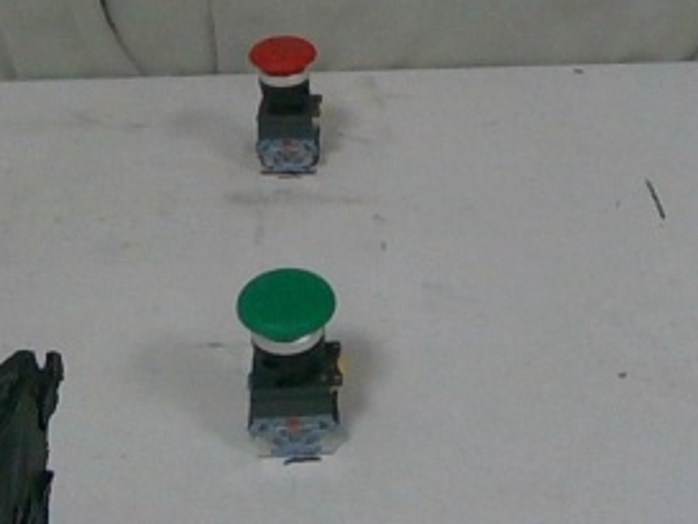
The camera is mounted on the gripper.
- i need to know: does the green button near <285, 305> go farther from the camera or closer to the camera when it's moved to the red button near <279, 57>?
- Farther.
- In the robot's view, is the green button near <285, 305> narrower than 0.05 meters? Answer yes or no.
- Yes.
- As seen in the frame, should the green button near <285, 305> be carried up or down to reach the red button near <279, 57>?
- Up.
